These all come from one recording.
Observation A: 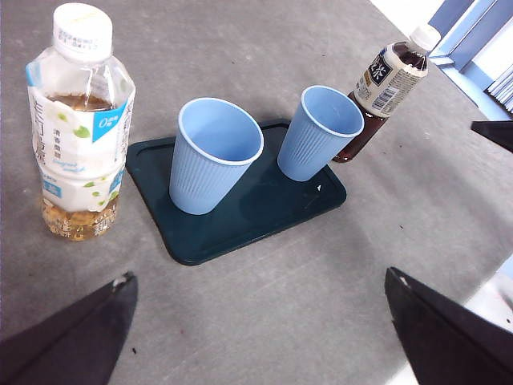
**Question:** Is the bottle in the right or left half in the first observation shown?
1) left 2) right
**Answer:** 1

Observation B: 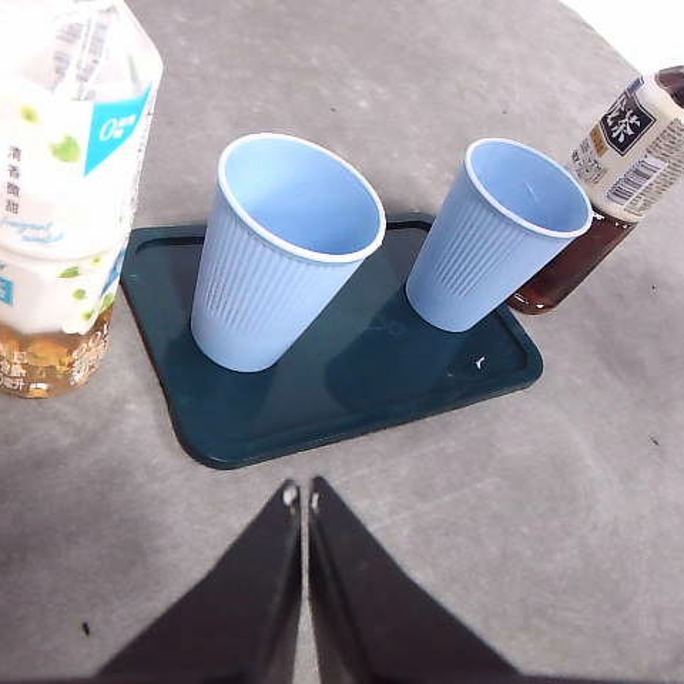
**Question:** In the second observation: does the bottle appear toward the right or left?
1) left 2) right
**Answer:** 2

